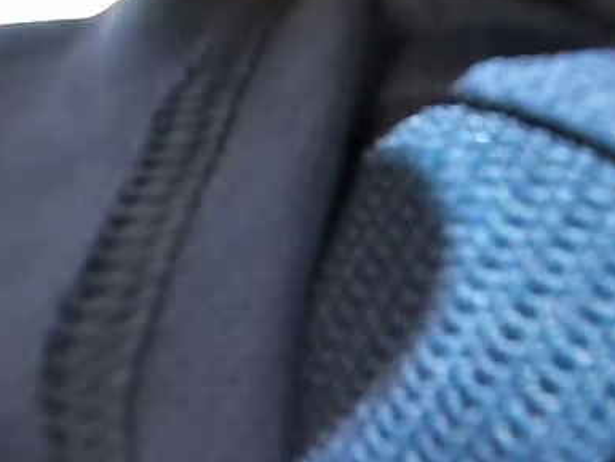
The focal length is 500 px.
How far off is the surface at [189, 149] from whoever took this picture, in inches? About 3 inches
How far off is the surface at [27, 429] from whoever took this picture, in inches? About 3 inches
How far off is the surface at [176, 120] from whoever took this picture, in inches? About 3 inches
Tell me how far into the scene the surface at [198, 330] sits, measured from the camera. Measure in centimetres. About 6 centimetres
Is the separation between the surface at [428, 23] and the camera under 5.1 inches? Yes
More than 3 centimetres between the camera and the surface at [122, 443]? Yes
